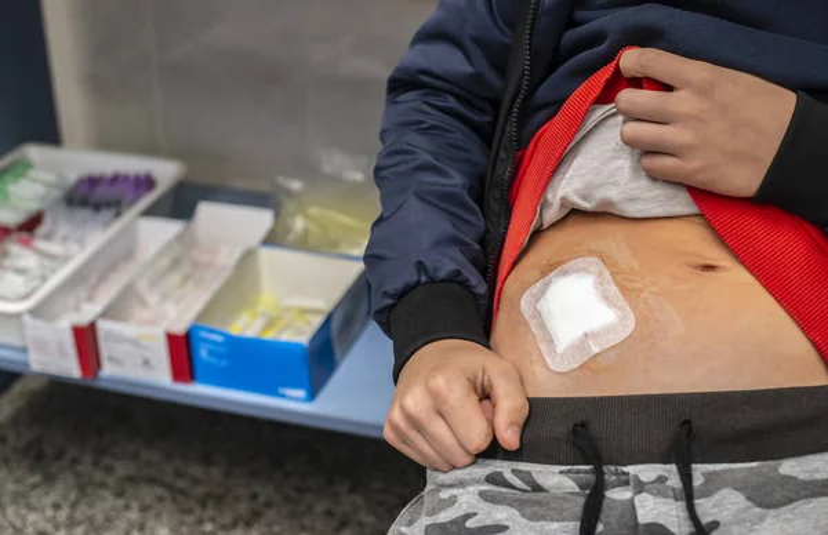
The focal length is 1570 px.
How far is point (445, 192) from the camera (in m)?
1.183
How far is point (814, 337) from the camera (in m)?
1.071
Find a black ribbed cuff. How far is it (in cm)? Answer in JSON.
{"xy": [434, 320], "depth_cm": 112.6}
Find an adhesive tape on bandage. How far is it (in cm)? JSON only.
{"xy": [577, 313], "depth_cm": 108.9}
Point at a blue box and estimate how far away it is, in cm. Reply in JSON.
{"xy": [279, 353], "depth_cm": 156.6}
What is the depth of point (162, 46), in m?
1.920
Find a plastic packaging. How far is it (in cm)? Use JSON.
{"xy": [327, 207], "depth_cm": 190.8}
